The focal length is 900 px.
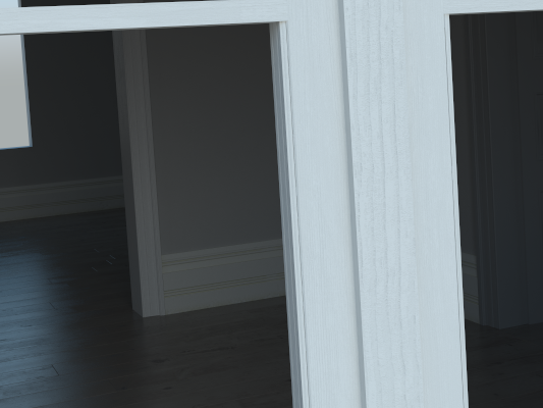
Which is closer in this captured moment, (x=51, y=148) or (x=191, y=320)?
(x=191, y=320)

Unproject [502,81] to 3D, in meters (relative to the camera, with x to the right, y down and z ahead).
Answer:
(1.18, -0.63, 4.68)

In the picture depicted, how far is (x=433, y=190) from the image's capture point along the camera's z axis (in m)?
0.76

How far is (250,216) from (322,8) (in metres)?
4.97

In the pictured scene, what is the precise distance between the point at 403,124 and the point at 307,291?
15 cm

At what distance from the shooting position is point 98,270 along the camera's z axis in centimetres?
680

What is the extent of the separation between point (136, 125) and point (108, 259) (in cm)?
219

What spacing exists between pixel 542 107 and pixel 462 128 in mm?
422

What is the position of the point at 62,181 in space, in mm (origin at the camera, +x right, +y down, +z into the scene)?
(-2287, -249, 9795)

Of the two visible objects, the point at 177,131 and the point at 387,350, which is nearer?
the point at 387,350

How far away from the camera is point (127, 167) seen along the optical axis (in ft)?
17.6

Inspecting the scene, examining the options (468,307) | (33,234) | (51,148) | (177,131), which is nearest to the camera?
(468,307)

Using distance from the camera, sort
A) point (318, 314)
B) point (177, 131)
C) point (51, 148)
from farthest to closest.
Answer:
1. point (51, 148)
2. point (177, 131)
3. point (318, 314)

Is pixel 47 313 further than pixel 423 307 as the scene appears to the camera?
Yes

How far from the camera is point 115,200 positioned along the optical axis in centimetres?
1002

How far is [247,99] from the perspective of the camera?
5563mm

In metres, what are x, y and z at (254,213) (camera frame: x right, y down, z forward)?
(-0.11, 0.06, 5.67)

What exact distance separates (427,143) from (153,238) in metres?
4.71

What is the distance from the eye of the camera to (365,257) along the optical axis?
73cm

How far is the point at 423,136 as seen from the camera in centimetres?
75

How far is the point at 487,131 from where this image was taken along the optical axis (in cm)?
470

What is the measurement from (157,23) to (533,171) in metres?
4.39

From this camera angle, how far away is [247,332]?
16.4ft
